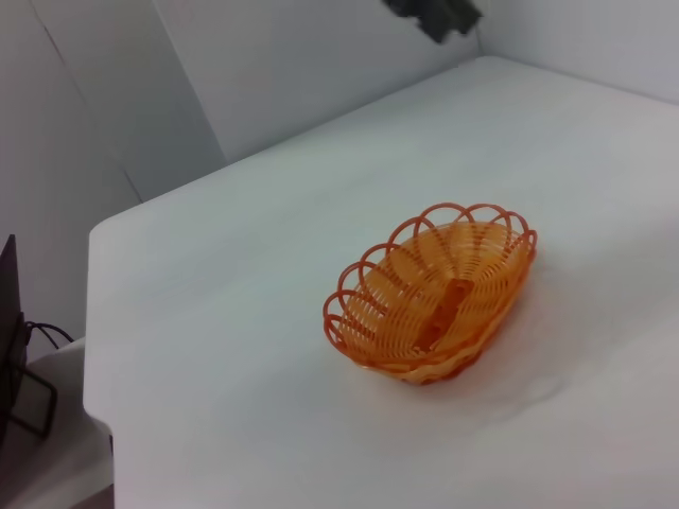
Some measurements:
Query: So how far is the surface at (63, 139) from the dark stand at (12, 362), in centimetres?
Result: 42.6
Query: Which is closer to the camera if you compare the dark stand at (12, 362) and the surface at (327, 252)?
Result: surface at (327, 252)
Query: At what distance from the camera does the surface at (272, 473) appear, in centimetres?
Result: 41.4
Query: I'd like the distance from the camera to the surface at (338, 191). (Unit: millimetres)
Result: 740
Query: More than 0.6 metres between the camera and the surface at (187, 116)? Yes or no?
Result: Yes.
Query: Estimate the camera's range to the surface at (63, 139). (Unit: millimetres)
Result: 1172
